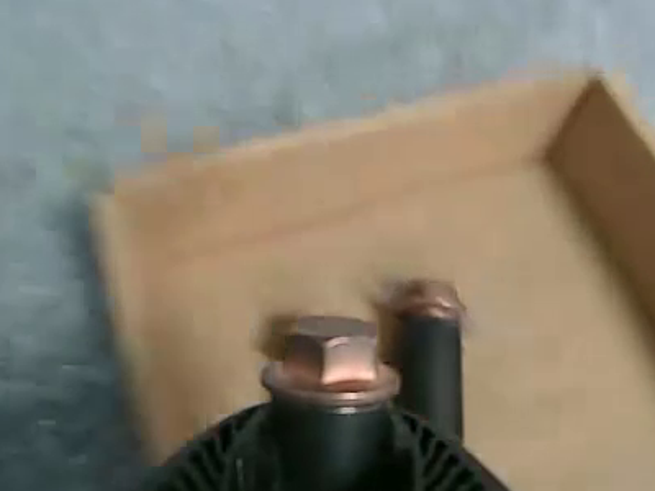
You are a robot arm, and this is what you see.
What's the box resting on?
The box is on a grey-blue surface.

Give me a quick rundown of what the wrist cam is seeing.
An open cardboard box sits on a blurry grey-blue surface. Black cylindrical parts with copper-coloured ends are in front of or inside it, the nearest with a hex-shaped top. A black ribbed edge, probably part of the gripper, shows at the bottom of the frame.

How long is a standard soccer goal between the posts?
A full-size soccer goal is 7.32 m wide between the posts.

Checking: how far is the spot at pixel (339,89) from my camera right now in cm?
27.5

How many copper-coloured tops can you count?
Two

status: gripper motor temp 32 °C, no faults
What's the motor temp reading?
32 °C

